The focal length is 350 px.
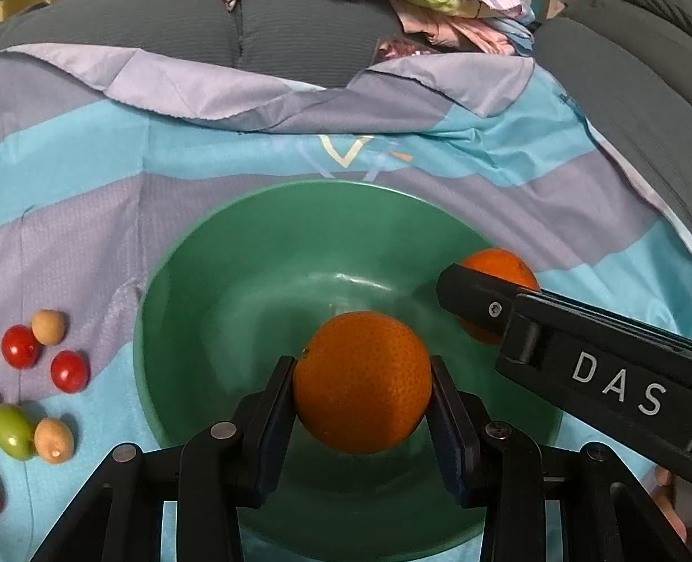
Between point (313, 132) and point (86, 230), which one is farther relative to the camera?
point (313, 132)

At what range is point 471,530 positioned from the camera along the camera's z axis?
90mm

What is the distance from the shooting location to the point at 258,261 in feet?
0.716

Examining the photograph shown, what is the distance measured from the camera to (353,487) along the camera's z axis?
167 millimetres

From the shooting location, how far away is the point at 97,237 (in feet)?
0.724

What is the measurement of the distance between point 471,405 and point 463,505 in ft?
0.098

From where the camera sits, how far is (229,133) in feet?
1.210

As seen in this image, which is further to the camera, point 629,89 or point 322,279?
point 629,89

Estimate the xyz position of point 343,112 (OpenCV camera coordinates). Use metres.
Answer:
(-0.005, -0.208, 0.396)

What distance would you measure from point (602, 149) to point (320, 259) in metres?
0.524

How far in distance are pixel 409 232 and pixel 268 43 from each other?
1.332 feet

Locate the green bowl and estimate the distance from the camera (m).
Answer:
[185, 295], 0.168 m

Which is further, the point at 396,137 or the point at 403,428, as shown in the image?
the point at 396,137

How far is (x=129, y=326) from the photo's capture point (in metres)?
0.172

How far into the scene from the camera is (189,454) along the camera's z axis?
0.065 metres

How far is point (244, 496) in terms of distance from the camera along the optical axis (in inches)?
2.47

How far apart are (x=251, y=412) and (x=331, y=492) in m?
0.110

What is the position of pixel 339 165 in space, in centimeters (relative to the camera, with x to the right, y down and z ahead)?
(-0.8, -12.6, 36.5)

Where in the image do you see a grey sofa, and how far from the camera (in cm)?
(309, 29), 43.0 cm
